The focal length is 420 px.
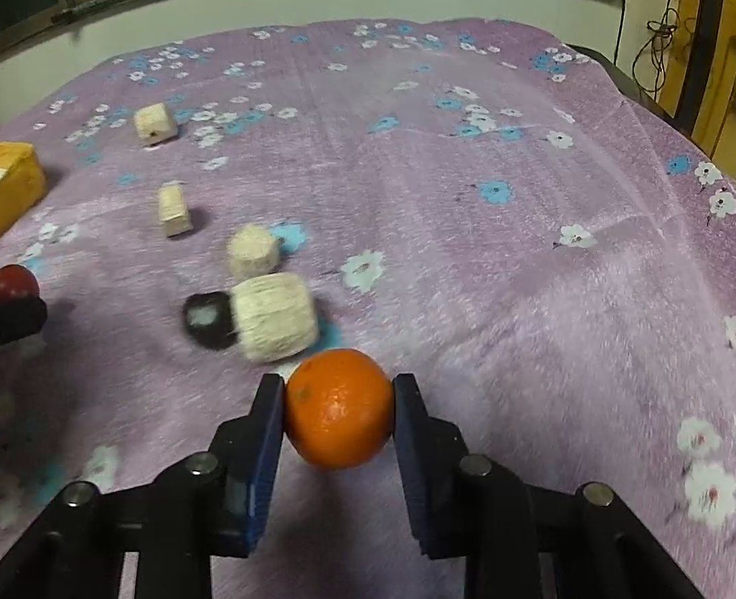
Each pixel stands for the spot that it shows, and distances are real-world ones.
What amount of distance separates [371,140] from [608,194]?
15.4 cm

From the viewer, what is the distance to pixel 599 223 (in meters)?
0.198

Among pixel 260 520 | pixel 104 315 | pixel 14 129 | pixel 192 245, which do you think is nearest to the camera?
pixel 260 520

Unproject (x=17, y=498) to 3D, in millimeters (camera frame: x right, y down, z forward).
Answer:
(-140, 84, 109)

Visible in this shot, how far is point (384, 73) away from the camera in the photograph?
0.360 metres

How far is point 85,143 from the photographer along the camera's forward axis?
0.321 m

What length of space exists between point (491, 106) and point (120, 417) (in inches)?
12.80

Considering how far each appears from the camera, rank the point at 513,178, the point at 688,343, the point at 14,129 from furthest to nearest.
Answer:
the point at 14,129 > the point at 513,178 > the point at 688,343

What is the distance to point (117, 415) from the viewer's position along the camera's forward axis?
140 mm

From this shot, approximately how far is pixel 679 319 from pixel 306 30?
0.594 meters

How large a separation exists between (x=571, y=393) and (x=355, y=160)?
7.26 inches

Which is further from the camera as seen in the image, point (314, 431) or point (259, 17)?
point (259, 17)

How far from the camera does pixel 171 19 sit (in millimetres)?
1022

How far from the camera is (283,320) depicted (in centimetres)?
14.4

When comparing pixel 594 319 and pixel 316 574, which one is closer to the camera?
pixel 316 574

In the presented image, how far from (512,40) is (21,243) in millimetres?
589

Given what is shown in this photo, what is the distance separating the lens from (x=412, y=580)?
10.4 centimetres

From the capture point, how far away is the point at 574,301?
15.9 cm

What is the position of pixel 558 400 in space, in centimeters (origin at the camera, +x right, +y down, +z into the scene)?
(6.8, 3.6, 13.4)

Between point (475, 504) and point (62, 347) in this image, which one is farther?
point (62, 347)

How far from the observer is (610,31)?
36.23 inches

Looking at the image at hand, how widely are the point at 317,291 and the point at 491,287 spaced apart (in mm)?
76

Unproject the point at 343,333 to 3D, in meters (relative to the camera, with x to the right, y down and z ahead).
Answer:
(-0.010, 0.014, 0.167)
